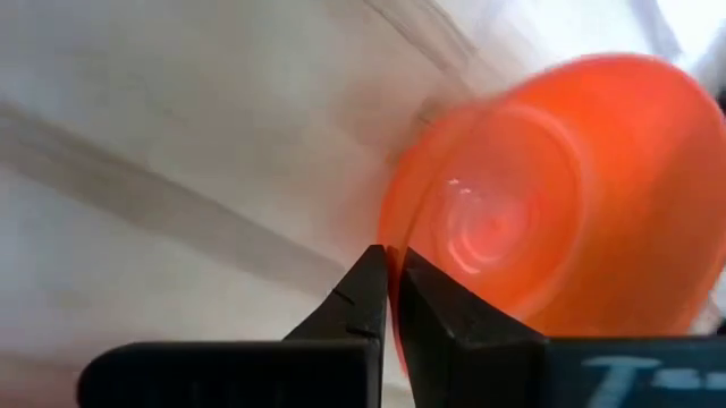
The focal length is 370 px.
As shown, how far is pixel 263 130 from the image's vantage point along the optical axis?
0.426ft

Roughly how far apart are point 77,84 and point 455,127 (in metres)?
0.127

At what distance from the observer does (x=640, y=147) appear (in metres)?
0.136

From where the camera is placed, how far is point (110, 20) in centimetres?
10.8

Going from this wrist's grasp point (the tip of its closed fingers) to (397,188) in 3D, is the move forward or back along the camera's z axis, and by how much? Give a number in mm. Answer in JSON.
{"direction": "forward", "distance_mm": 41}

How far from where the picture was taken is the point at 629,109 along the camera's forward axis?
0.133 metres

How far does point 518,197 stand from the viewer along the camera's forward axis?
15.2 cm

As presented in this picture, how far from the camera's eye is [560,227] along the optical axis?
0.158 m

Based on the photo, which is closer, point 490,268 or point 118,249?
point 118,249

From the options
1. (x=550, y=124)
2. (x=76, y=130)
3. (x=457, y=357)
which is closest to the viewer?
(x=457, y=357)

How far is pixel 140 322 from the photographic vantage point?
0.446ft

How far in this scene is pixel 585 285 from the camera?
0.154m

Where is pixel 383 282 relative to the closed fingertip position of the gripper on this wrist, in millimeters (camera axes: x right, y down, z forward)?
(-6, -2, -28)

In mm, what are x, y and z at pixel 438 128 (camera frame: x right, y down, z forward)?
(31, -31, 148)

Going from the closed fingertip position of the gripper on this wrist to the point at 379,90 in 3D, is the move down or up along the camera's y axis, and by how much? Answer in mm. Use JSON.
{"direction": "up", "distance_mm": 62}

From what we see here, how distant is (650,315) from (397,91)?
5.12 inches

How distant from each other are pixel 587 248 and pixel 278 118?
136 millimetres

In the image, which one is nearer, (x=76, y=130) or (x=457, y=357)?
(x=457, y=357)

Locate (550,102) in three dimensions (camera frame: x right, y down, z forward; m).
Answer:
(0.071, -0.039, 0.139)

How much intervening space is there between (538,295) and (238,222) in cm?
12.8

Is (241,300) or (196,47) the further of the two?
(241,300)

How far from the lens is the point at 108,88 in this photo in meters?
0.113

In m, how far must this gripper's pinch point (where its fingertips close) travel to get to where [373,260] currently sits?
0.019

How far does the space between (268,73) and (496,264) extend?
11.8 cm

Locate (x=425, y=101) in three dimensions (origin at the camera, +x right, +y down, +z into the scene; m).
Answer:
(0.025, -0.041, 0.145)

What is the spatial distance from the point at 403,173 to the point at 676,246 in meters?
0.106

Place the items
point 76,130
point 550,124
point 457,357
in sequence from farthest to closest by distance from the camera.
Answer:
point 550,124
point 76,130
point 457,357
